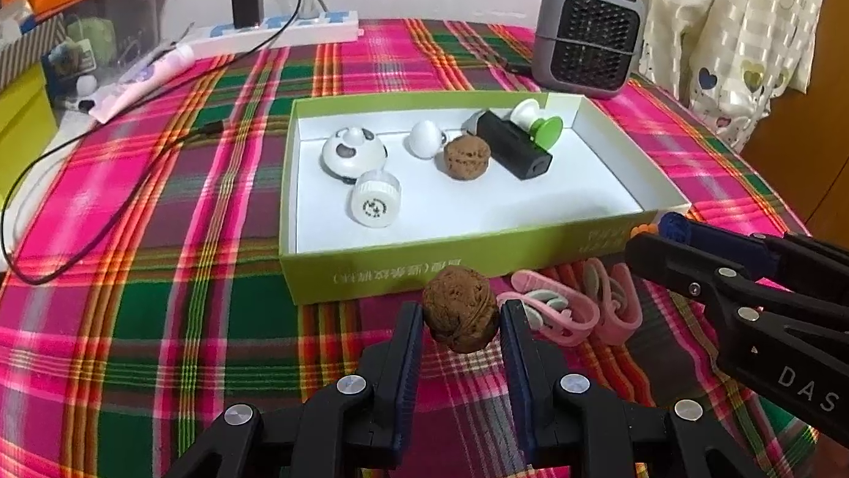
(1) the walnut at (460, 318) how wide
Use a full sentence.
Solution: The width across the walnut at (460, 318) works out to 0.9 inches.
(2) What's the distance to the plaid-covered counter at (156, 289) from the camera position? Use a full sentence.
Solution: The range from the camera to the plaid-covered counter at (156, 289) is 6.0 inches.
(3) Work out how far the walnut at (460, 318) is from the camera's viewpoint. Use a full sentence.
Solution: In camera coordinates, the walnut at (460, 318) has a depth of 4.3 inches.
